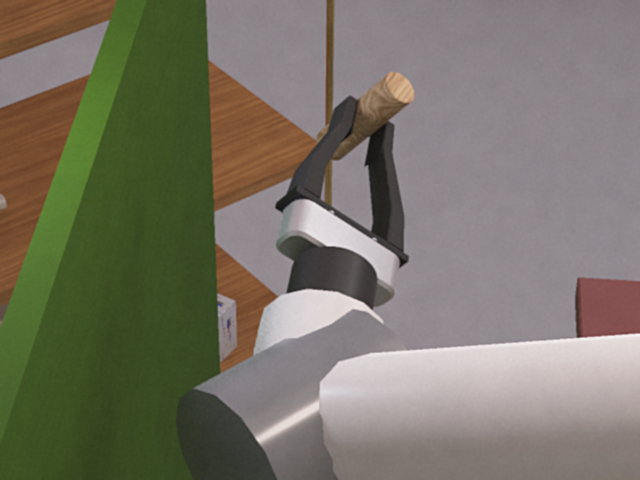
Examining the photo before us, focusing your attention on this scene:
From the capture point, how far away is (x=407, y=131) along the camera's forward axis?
3071 mm

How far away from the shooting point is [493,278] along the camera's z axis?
108.25 inches

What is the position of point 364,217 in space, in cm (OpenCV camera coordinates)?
(7.3, -3.7, 287.3)

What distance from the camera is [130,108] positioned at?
114.5cm

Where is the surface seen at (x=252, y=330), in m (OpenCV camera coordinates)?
(-0.084, 0.113, 2.186)

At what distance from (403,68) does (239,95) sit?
1.181 m

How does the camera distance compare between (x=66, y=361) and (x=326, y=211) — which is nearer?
(x=66, y=361)

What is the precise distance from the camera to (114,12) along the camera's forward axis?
3.835 ft

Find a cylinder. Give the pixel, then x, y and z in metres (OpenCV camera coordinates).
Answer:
[375,110], at (0.036, -0.084, 1.142)

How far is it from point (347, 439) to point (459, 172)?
6.776ft

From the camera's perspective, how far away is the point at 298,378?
95.3 cm

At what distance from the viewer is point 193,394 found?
37.91 inches

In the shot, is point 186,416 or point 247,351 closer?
point 186,416

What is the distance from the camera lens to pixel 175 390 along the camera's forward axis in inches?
56.16

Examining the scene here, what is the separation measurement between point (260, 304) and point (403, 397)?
1.313 m

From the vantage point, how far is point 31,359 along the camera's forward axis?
90.2 cm

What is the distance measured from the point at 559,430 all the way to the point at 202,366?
29.79 inches
